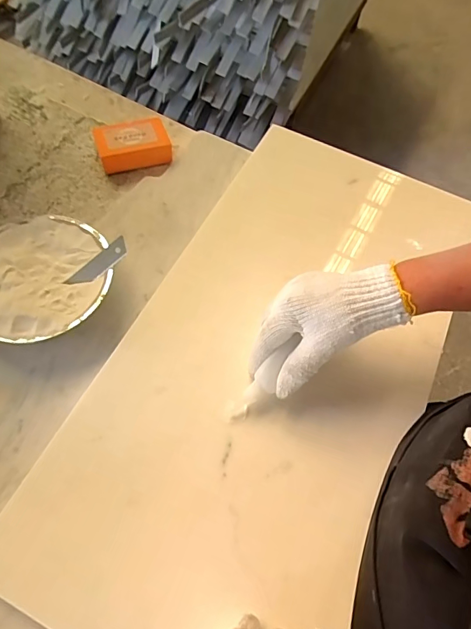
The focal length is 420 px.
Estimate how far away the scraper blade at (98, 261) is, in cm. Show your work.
Opposite edges: (63, 283), (122, 236)
Actual size ~ 7.9 cm
Size in the image = sqrt((122 - 63)**2 + (283 - 236)**2) = 75 px
Distance = focal length * actual size / size in the image = 420 * 7.9 / 75 = 44.2 cm
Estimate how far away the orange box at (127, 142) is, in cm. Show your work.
Opposite edges: (97, 152), (169, 139)
Actual size ~ 9.9 cm
Size in the image = sqrt((169 - 97)**2 + (152 - 139)**2) = 73 px
Distance = focal length * actual size / size in the image = 420 * 9.9 / 73 = 57.0 cm
